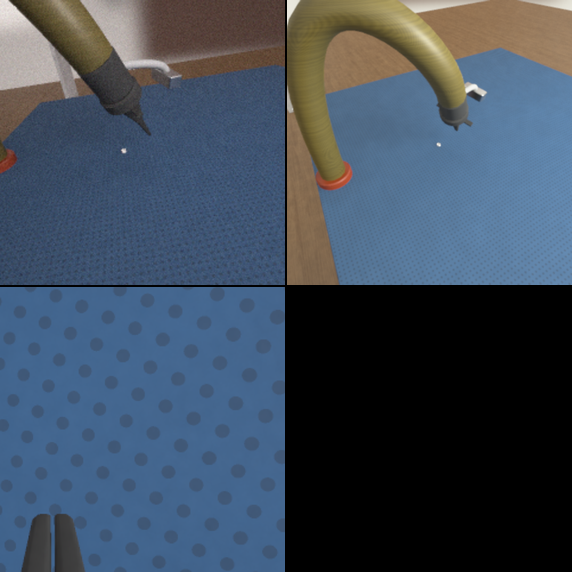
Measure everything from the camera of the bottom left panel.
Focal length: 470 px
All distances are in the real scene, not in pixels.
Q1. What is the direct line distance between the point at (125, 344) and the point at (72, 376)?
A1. Roughly 0.019 m.

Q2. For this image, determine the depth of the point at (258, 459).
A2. Roughly 0.141 m.

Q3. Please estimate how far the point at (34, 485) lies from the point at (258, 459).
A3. Roughly 0.066 m.

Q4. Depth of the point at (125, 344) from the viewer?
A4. Roughly 0.139 m.

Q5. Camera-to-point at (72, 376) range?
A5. Roughly 0.141 m.

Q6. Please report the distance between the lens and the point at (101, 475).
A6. Roughly 0.143 m.

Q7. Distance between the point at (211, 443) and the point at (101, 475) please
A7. Roughly 0.033 m.

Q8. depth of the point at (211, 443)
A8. Roughly 0.141 m.

